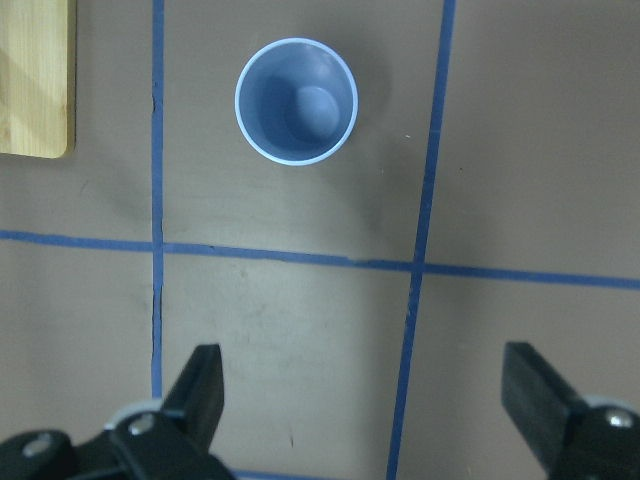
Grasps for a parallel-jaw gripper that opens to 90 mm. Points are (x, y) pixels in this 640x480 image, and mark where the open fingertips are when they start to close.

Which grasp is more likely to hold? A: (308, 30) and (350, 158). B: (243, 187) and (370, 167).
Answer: A

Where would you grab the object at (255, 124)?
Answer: [[268, 163], [335, 44]]

